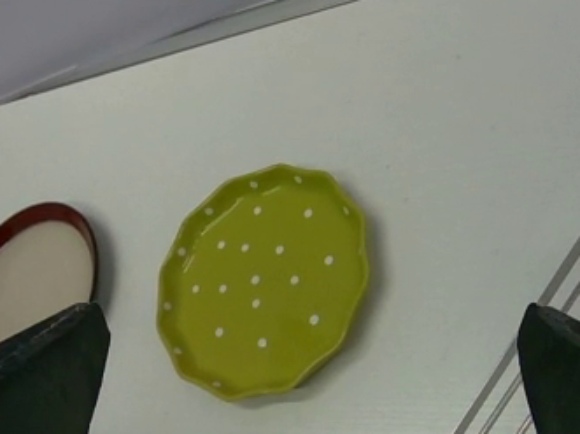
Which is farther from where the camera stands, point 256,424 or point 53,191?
point 53,191

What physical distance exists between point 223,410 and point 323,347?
0.324 ft

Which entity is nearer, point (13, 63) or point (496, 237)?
point (496, 237)

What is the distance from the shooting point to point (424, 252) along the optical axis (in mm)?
507

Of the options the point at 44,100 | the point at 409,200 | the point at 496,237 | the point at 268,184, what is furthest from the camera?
the point at 44,100

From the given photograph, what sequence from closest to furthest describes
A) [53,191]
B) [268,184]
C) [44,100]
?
[268,184]
[53,191]
[44,100]

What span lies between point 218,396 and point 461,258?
0.209 metres

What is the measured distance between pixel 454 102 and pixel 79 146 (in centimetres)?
42.3

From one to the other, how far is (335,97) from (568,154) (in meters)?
0.212

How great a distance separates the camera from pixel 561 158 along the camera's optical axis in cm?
48.4

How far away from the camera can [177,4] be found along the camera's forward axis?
73.9cm

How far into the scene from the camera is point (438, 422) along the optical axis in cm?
45.2

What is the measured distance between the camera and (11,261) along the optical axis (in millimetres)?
727

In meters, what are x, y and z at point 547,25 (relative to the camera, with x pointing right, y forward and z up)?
(0.202, 0.535, 0.150)

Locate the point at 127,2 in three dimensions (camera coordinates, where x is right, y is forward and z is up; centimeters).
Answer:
(-17.4, 74.2, 22.9)

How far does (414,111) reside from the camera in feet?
1.847

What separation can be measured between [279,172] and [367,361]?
0.178m

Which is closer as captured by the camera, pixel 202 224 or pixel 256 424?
pixel 256 424

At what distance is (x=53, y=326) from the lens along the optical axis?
130 millimetres

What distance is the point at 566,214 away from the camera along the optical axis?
1.529 ft

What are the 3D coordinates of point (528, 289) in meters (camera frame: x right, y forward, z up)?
(0.160, 0.458, -0.049)

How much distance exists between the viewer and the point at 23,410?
11.0cm

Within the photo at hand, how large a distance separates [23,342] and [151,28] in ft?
2.319
